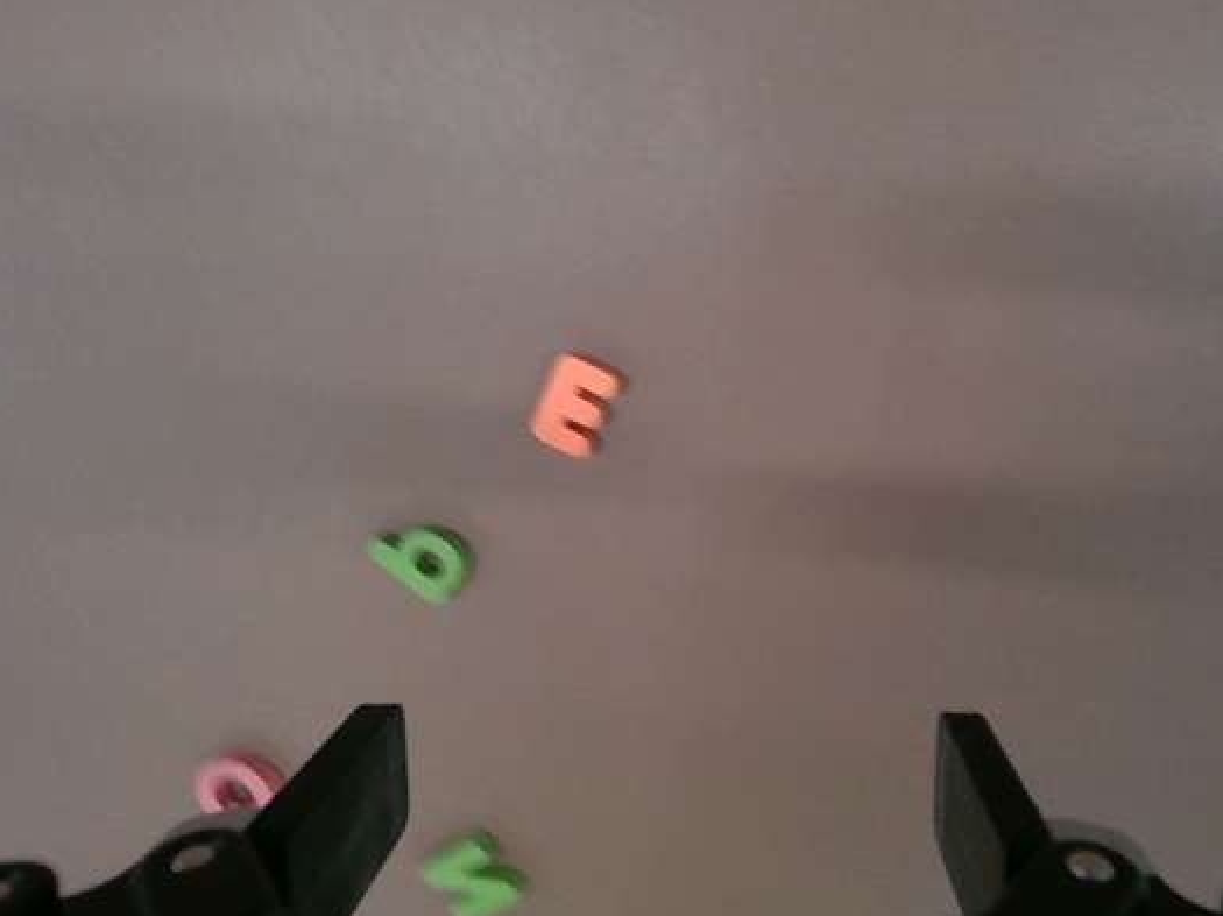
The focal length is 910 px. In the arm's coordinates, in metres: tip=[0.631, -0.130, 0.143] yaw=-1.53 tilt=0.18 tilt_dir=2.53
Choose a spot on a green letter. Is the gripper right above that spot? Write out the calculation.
Green letter: at (422, 560)
Going straight down, the gripper lands at: (745, 497)
Error right in the picture ≈ -0.117 m
Error up in the picture ≈ -0.025 m
Picture right, in the arm's axes = (cos(yaw), sin(yaw)) = (cos(-1.53), sin(-1.53)) = (0.041, -0.999)
Picture up, in the arm's axes = (-sin(yaw), cos(yaw)) = (0.999, 0.041)
Move = error right × picture right + error up × picture up = -0.117 × (0.041, -0.999) + (-0.025) × (0.999, 0.041) = (-0.030, 0.116) m
Target = tip + move = (0.631, -0.130) + (-0.030, 0.116) = (0.601, -0.014) m
Length of the move = √((-0.030)² + 0.116²) = 0.120 m
Lined up (within 0.02 m)? 0.120 ≥ 0.02, so no
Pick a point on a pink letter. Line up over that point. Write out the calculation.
Pink letter: at (241, 784)
Going straight down, the gripper lands at: (745, 497)
Error right in the picture ≈ -0.208 m
Error up in the picture ≈ -0.127 m
Picture right, in the arm's axes = (cos(yaw), sin(yaw)) = (cos(-1.53), sin(-1.53)) = (0.041, -0.999)
Picture up, in the arm's axes = (-sin(yaw), cos(yaw)) = (0.999, 0.041)
Move = error right × picture right + error up × picture up = -0.208 × (0.041, -0.999) + (-0.127) × (0.999, 0.041) = (-0.135, 0.203) m
Target = tip + move = (0.631, -0.130) + (-0.135, 0.203) = (0.496, 0.073) m
Length of the move = √((-0.135)² + 0.203²) = 0.244 m
Already lined up (within 0.02 m)? 0.244 ≥ 0.02, so no
